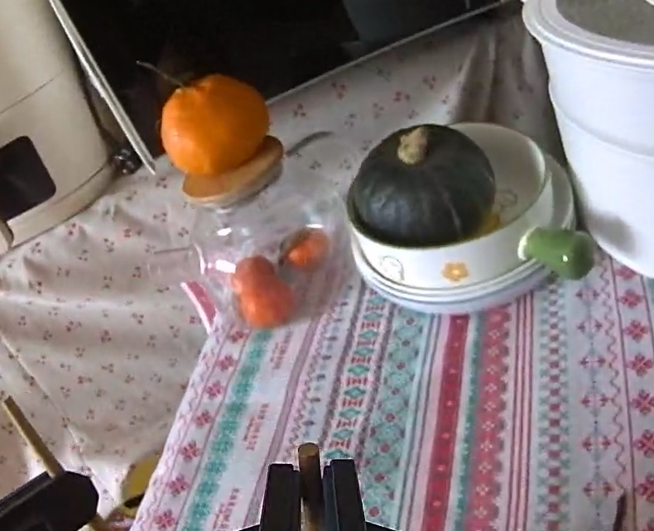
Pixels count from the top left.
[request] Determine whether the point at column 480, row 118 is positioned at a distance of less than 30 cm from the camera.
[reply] No
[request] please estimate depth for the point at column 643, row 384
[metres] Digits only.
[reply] 0.338
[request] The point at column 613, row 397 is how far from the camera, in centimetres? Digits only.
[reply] 34.1
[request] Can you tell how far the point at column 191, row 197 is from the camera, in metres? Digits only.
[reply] 0.456
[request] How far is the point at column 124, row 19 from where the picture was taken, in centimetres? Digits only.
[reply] 47.4
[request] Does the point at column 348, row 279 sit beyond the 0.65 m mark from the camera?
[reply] No
